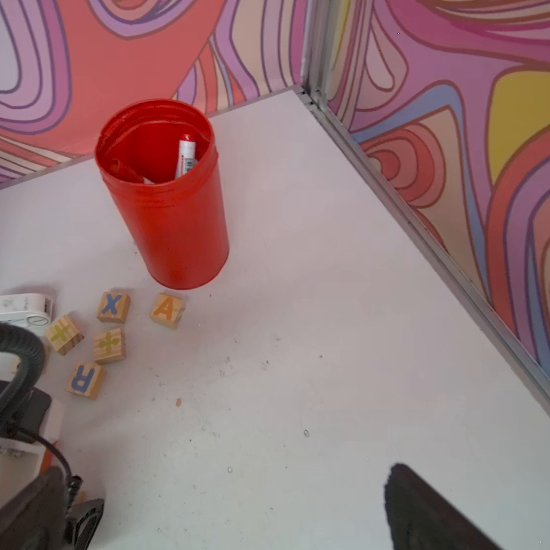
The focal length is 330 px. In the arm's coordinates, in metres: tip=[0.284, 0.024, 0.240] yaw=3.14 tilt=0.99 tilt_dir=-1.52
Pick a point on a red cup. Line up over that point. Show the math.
Red cup: at (171, 212)
Going straight down, the gripper lands at: (250, 496)
Error right in the image ~ -0.062 m
Error up in the image ~ 0.201 m
Image right, in the arm's axes = (cos(yaw), sin(yaw)) = (cos(3.14), sin(3.14)) = (-1.000, 0.002)
Image up, in the arm's axes = (-sin(yaw), cos(yaw)) = (-0.002, -1.000)
Move = error right * image right + error up * image up = -0.062 * (-1.000, 0.002) + 0.201 * (-0.002, -1.000) = (0.062, -0.201) m
Target = tip + move = (0.284, 0.024) + (0.062, -0.201) = (0.346, -0.177) m
Distance to move = sqrt(0.062**2 + (-0.201)**2) = 0.210 m
Lined up to begin with (within 0.02 m)? 0.210 >= 0.02, so no
